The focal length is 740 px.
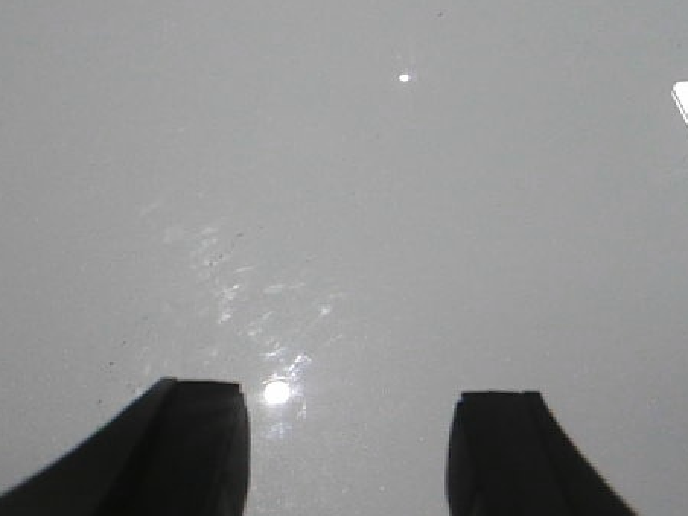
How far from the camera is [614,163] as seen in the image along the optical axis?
1.472 feet

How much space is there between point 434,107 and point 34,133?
0.836 ft

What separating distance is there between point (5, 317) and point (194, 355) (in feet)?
0.332

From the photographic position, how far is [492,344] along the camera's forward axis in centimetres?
36.6

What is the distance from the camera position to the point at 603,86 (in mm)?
497

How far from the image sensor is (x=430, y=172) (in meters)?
0.447

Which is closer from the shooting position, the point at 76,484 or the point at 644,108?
the point at 76,484

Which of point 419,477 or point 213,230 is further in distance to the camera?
point 213,230

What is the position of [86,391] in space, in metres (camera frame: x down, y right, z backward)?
(0.063, -0.121, -0.354)

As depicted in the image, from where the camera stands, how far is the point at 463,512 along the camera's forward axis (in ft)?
0.329

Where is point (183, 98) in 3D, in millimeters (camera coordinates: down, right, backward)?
(-105, -106, -497)

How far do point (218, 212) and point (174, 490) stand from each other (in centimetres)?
34.6

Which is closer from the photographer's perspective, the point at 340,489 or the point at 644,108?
the point at 340,489

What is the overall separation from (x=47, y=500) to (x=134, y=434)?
0.017 meters

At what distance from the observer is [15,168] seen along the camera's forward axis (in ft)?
1.497

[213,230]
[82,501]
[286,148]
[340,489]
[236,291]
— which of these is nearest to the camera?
[82,501]

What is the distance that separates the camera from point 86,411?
1.139 feet

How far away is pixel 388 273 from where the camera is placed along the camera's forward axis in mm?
396

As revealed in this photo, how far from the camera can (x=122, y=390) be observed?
1.161ft

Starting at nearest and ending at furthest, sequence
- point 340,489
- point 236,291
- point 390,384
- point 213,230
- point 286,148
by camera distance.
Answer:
point 340,489 < point 390,384 < point 236,291 < point 213,230 < point 286,148

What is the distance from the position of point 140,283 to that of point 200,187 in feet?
0.247

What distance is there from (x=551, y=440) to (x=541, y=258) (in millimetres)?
312

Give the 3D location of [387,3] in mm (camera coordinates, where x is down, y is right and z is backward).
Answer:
(-192, 33, -569)
